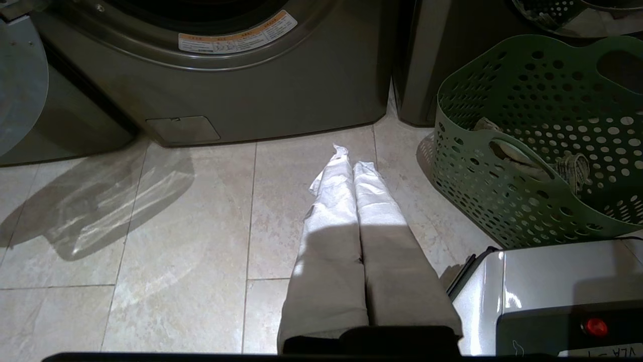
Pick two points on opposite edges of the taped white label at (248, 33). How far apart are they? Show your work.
Physical span ≈ 23.3 cm
Endpoints: (180, 49), (296, 22)
Apparent span = √((296 - 180)² + (49 - 22)²) = 119 px
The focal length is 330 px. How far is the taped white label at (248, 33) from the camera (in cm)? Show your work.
Depth = focal length · physical span / apparent span = 330 · 23.3 / 119 = 64.6 cm
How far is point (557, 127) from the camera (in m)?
0.70
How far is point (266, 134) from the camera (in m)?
0.89
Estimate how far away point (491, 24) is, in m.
0.59
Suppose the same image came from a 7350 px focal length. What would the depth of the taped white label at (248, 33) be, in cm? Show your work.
Depth = focal length · physical span / apparent span = 7350 · 23.3 / 119 = 1439.1 cm
